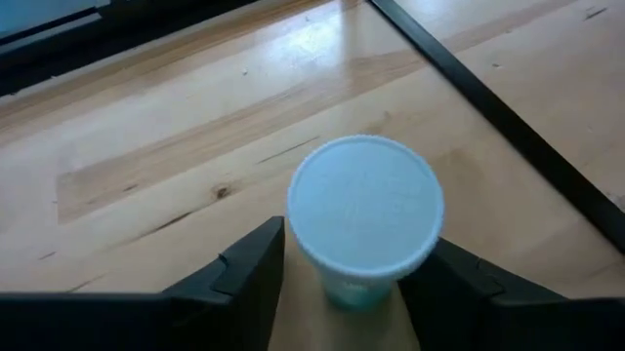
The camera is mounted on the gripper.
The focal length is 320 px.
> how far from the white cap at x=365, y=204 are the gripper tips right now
0.038 m
